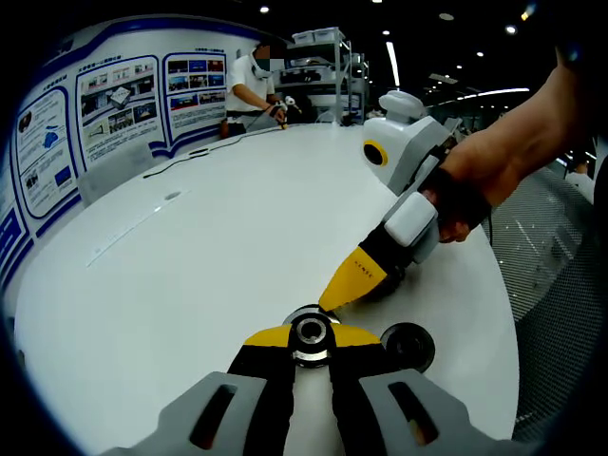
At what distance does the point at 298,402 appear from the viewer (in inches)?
3.69

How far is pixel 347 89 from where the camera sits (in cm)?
248.2

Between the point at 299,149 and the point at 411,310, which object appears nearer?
the point at 411,310

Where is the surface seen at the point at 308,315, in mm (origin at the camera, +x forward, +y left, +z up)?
(131, 0, -57)

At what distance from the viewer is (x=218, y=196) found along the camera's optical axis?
1.146 ft

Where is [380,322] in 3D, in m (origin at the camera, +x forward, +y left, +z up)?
(0.141, -0.058, -0.071)

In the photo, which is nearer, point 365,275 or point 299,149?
point 365,275

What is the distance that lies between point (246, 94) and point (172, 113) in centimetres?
120.7

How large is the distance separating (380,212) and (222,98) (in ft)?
9.08

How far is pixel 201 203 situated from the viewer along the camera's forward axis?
326 millimetres

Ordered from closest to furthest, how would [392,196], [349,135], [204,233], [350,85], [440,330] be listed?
[440,330], [204,233], [392,196], [349,135], [350,85]

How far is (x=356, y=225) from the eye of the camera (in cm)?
25.3

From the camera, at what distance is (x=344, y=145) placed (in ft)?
2.26

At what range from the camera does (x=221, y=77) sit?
6.099 ft

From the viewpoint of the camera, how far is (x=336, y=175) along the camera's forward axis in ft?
1.35

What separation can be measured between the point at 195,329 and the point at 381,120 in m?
0.24

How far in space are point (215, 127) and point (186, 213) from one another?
2.48 meters
